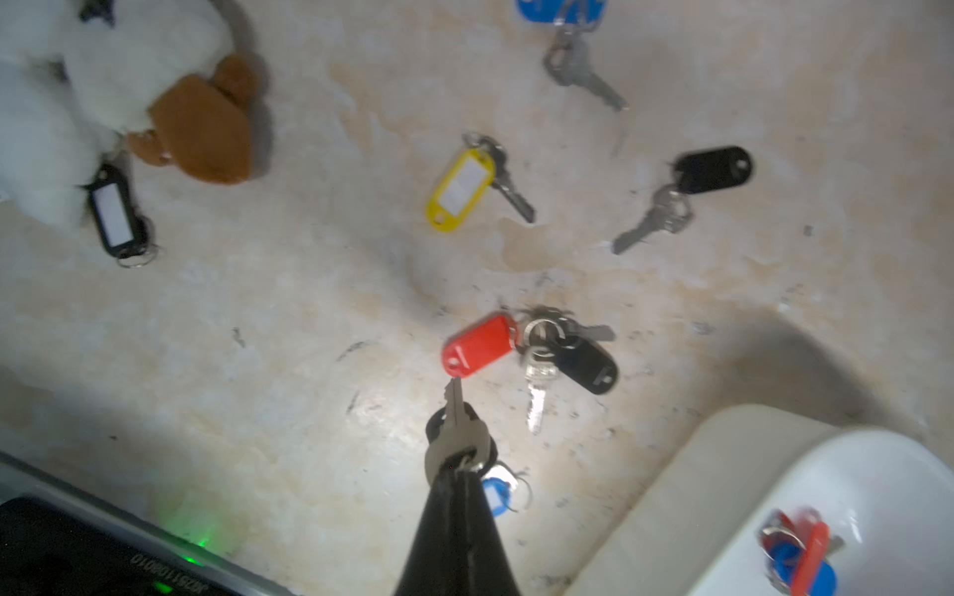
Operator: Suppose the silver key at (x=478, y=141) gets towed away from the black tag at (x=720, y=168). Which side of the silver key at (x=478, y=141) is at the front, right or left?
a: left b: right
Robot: a
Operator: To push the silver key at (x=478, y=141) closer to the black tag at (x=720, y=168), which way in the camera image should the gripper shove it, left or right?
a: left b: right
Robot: b
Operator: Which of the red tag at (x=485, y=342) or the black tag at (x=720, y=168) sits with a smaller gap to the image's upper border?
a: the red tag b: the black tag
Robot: b
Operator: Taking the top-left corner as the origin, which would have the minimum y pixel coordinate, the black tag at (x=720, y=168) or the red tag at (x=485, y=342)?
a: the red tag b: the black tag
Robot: b
